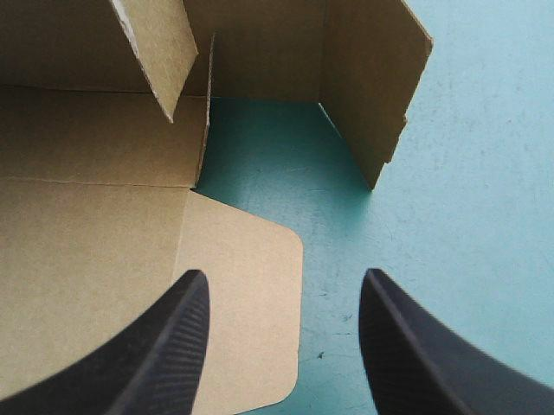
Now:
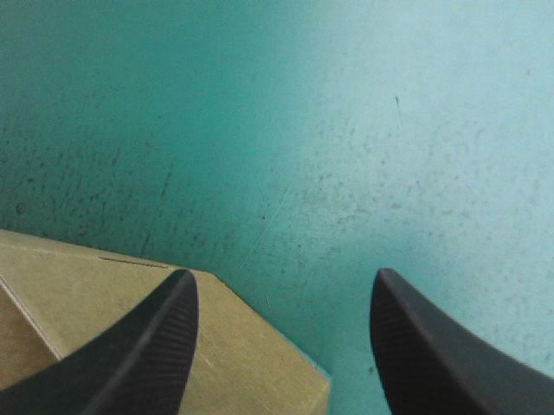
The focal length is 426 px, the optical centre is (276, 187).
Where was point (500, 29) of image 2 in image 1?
out of view
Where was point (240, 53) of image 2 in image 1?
out of view
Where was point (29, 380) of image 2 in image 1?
on the gripper
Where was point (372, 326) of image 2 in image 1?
on the gripper
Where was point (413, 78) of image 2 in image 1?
out of view
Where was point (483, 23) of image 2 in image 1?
out of view
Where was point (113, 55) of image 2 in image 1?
out of view
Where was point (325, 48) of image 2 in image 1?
out of view
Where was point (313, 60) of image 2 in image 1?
out of view
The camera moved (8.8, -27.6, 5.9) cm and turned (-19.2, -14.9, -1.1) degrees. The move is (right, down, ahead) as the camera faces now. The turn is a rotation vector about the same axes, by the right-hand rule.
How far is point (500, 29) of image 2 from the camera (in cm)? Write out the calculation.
Match in image 1: out of view, so can't triangulate
Estimated depth ≈ 26.6 cm
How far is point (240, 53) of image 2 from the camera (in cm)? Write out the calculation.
Match in image 1: out of view, so can't triangulate
Estimated depth ≈ 31.2 cm
